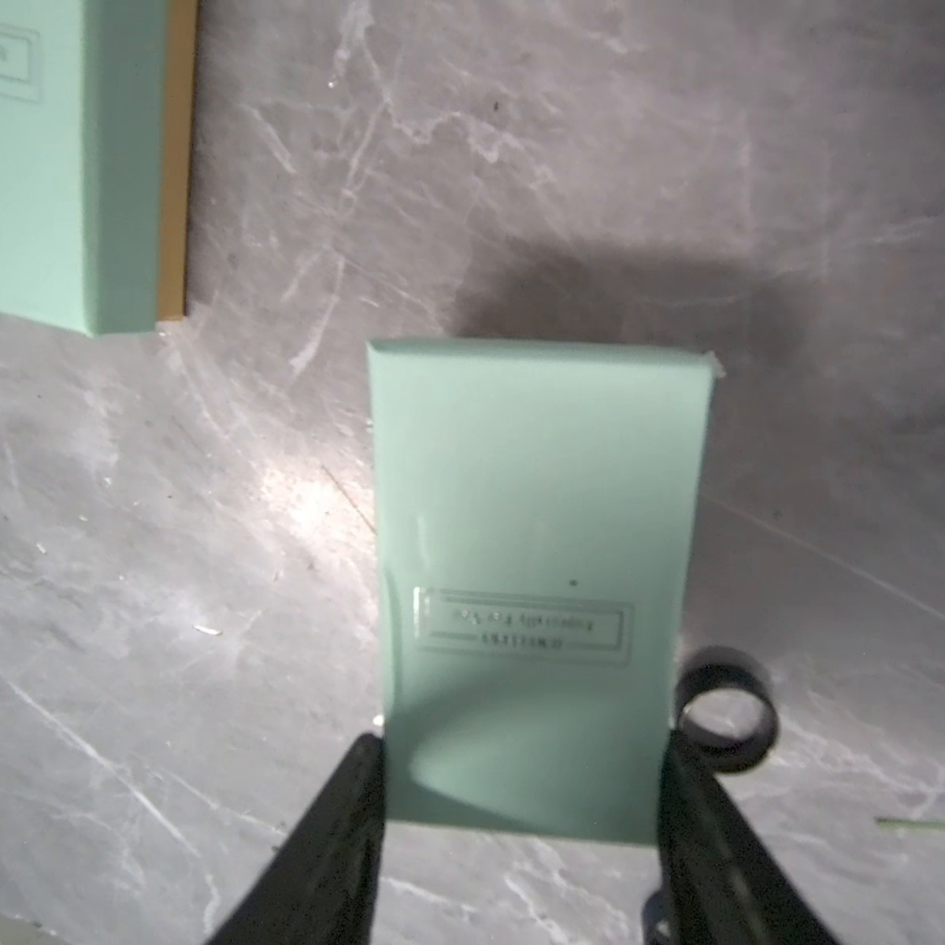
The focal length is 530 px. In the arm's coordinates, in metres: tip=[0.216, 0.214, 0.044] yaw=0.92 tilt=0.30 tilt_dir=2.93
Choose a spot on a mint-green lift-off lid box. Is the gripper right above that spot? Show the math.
Mint-green lift-off lid box: at (11, 113)
Spot straight below the gripper: (506, 765)
Gap right in the image: about -0.084 m
Gap up in the image: about 0.104 m
Image right, in the arm's axes = (cos(yaw), sin(yaw)) = (cos(0.92), sin(0.92)) = (0.606, 0.796)
Image up, in the arm's axes = (-sin(yaw), cos(yaw)) = (-0.796, 0.606)
Move = gap right * image right + gap up * image up = -0.084 * (0.606, 0.796) + 0.104 * (-0.796, 0.606) = (-0.134, -0.004) m
Target = tip + move = (0.216, 0.214) + (-0.134, -0.004) = (0.082, 0.210) m
Distance to move = sqrt((-0.134)^2 + (-0.004)^2) = 0.134 m
Lined up (within 0.02 m)? 0.134 >= 0.02, so no
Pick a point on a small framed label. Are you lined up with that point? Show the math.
Small framed label: at (499, 624)
Spot straight below the gripper: (506, 765)
Gap right in the image: about 0.001 m
Gap up in the image: about 0.032 m
Image right, in the arm's axes = (cos(yaw), sin(yaw)) = (cos(0.92), sin(0.92)) = (0.606, 0.796)
Image up, in the arm's axes = (-sin(yaw), cos(yaw)) = (-0.796, 0.606)
Move = gap right * image right + gap up * image up = 0.001 * (0.606, 0.796) + 0.032 * (-0.796, 0.606) = (-0.025, 0.020) m
Target = tip + move = (0.216, 0.214) + (-0.025, 0.020) = (0.191, 0.234) m
Distance to move = sqrt((-0.025)^2 + 0.020^2) = 0.032 m
Lined up (within 0.02 m)? 0.032 >= 0.02, so no
